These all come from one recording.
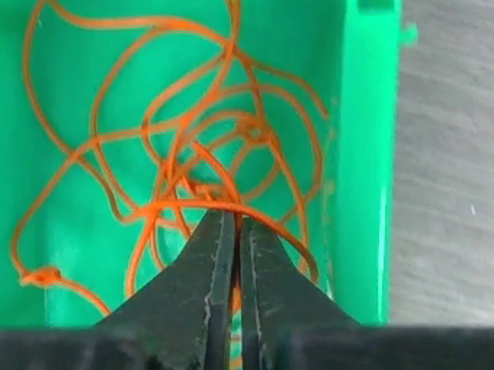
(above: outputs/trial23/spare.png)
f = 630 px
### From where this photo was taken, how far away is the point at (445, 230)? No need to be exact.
I'd say 20 cm.

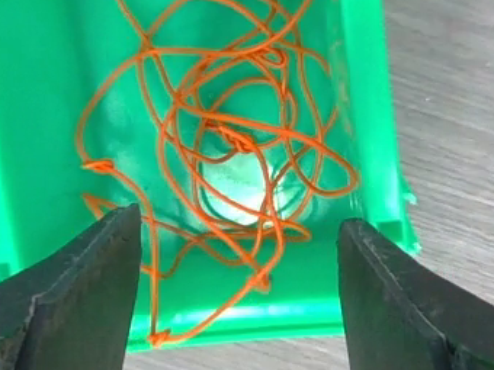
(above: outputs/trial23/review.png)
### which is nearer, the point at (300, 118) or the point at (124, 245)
The point at (124, 245), by the look of it.

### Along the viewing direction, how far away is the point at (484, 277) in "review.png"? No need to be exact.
The camera is 26 cm from the point at (484, 277) in "review.png".

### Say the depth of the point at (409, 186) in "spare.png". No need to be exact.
Looks like 20 cm.

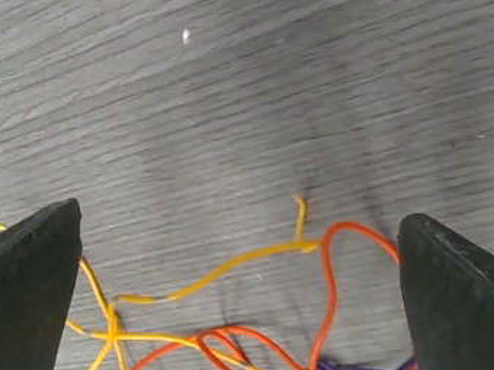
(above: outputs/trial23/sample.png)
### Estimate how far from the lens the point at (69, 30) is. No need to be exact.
I'd say 18 cm.

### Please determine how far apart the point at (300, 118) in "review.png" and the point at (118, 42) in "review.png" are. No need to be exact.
Around 7 cm.

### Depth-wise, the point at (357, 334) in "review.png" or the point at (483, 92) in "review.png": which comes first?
The point at (357, 334) in "review.png", it seems.

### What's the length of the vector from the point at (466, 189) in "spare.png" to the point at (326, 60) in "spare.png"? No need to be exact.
It comes to 6 cm.

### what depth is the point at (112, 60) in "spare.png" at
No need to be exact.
That's 20 cm.

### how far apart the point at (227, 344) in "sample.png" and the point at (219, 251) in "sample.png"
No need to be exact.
Best guess: 3 cm.

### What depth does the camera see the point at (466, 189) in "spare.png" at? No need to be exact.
The depth is 19 cm.

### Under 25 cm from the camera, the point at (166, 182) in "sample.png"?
Yes

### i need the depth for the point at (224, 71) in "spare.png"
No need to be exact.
The depth is 19 cm.

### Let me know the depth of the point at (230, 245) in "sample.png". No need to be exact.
Depth: 19 cm.

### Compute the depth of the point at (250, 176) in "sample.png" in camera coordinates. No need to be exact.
Close to 18 cm.

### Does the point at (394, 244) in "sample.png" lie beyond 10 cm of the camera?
Yes

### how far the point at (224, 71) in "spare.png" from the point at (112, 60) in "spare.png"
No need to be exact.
Just about 4 cm.

